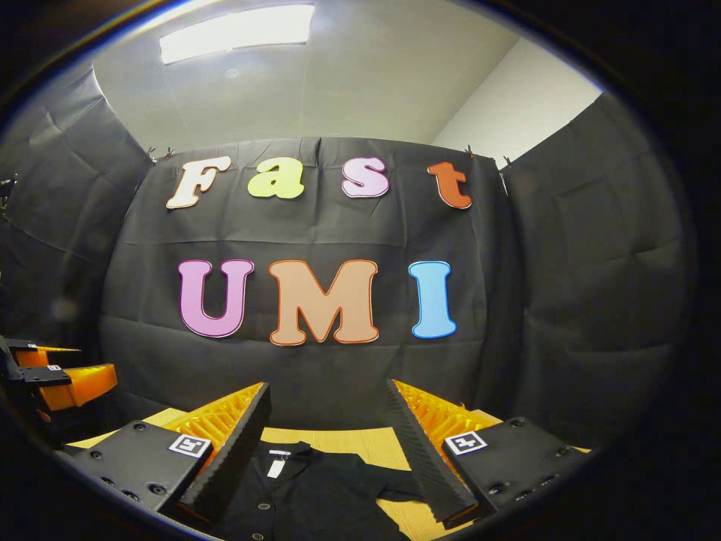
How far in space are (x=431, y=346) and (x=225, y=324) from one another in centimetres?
70.1

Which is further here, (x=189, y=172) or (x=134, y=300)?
(x=189, y=172)

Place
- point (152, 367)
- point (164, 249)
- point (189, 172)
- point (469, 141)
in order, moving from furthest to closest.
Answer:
1. point (469, 141)
2. point (189, 172)
3. point (164, 249)
4. point (152, 367)

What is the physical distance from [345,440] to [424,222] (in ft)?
3.022

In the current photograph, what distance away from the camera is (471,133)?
1.710 metres

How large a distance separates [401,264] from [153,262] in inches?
36.41

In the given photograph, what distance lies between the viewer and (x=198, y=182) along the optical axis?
2.719ft

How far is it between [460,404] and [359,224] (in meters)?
0.854

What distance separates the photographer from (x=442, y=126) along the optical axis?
209.5 cm

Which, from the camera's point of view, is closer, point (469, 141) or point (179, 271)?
point (179, 271)

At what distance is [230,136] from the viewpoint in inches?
74.34

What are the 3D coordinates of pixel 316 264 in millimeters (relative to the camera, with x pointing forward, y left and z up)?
(817, 144, 27)

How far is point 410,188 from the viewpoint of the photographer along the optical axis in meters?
0.996

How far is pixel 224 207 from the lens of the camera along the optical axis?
0.828 metres

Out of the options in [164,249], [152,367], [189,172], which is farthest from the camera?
[189,172]

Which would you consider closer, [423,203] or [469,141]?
[423,203]

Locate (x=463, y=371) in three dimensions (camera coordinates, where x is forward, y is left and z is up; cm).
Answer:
(78.6, -39.6, -40.1)

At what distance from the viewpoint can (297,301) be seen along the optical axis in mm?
761

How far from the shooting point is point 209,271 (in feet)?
2.448

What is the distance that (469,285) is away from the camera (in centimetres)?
89.7

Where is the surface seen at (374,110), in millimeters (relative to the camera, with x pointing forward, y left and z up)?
(1883, -206, 1720)

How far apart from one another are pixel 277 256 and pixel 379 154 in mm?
718

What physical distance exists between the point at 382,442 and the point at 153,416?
794 mm
